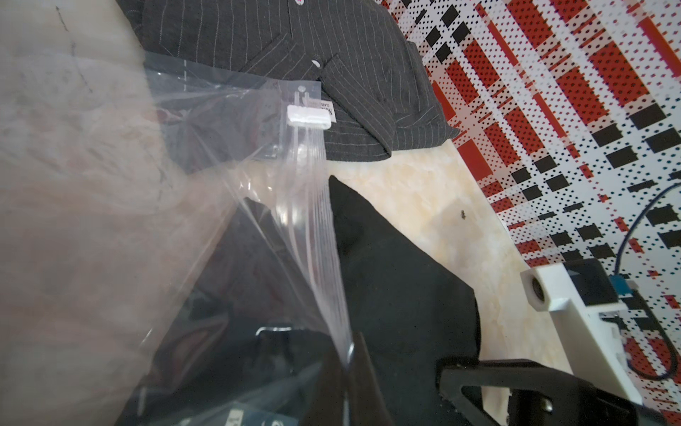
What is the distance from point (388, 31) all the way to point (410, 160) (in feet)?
0.54

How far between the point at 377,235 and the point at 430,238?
0.294ft

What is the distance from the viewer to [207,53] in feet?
0.60

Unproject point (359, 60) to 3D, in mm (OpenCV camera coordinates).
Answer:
(19, -165, 281)

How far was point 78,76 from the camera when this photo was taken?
0.15m

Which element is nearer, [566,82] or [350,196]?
[350,196]

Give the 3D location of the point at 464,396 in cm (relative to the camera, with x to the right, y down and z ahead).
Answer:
(8.7, 12.5, 17.1)

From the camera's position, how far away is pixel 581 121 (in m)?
0.31

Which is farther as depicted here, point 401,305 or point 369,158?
point 369,158

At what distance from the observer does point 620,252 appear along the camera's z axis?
0.33 m

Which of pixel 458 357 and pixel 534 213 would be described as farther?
pixel 534 213

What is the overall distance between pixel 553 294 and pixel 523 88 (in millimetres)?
286

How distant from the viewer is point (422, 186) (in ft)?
0.94

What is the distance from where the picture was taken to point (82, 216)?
131mm

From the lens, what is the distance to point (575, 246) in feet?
1.18

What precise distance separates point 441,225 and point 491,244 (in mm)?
91

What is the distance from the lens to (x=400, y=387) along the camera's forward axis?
170 mm
